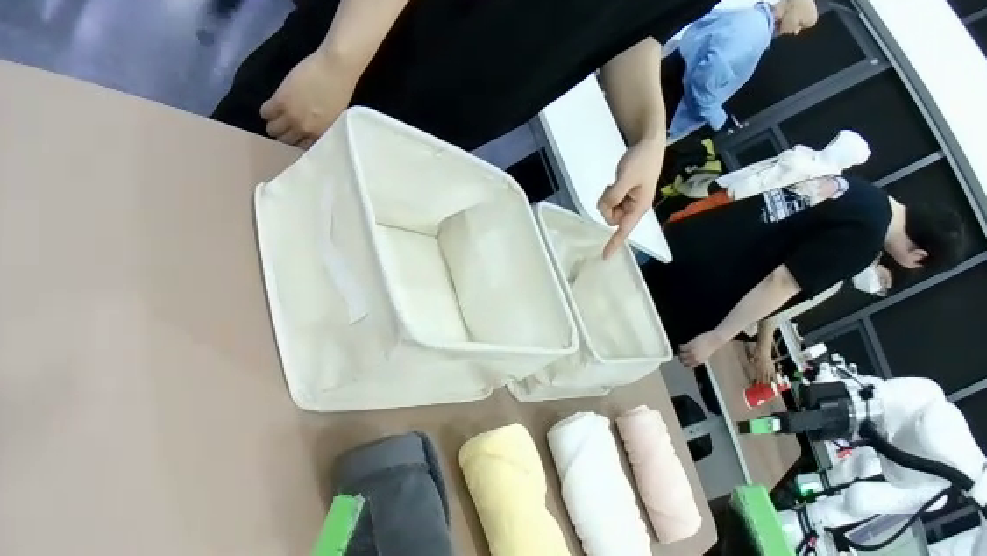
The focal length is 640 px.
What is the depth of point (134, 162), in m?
0.422
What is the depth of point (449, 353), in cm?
48.3
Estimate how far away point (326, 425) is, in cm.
50.3
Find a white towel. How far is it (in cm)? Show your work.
Position in the image: (600, 500)
Endpoints: (567, 509), (629, 487)
Apparent size = sqrt((629 - 567)^2 + (509 - 487)^2) = 66 px
Real size ≈ 8.1 cm
Distance from the camera = focal length * real size / apparent size = 640 * 8.1 / 66 = 78.5 cm
